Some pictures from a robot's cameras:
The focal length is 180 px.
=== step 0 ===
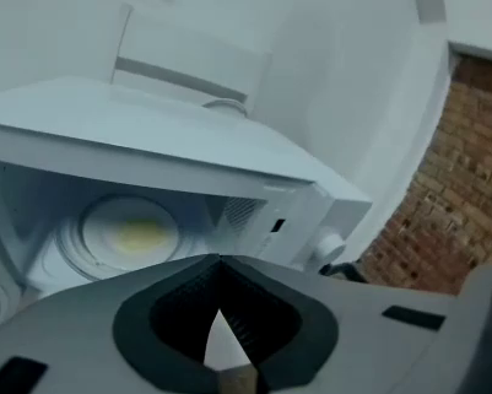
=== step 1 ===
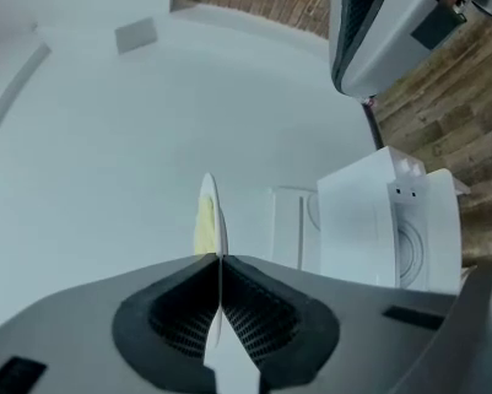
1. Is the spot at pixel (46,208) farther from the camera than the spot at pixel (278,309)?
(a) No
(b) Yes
b
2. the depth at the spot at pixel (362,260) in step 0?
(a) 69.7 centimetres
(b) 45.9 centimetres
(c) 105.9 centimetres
c
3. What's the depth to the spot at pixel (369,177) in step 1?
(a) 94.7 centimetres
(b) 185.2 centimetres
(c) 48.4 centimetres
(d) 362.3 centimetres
c
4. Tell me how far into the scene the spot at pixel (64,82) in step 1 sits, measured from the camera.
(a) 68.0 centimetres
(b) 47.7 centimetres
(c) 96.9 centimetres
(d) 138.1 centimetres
b
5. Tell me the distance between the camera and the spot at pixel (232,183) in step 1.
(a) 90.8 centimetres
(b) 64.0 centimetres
b
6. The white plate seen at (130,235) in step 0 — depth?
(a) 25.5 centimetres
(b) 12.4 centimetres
a
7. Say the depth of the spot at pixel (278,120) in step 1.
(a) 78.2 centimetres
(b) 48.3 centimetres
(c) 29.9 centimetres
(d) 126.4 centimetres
a
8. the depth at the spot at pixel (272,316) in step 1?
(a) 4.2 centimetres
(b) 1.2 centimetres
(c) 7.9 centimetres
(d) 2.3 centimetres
c
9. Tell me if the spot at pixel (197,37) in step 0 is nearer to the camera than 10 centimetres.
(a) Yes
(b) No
b
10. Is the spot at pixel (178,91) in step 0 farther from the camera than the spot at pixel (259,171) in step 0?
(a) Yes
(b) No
a
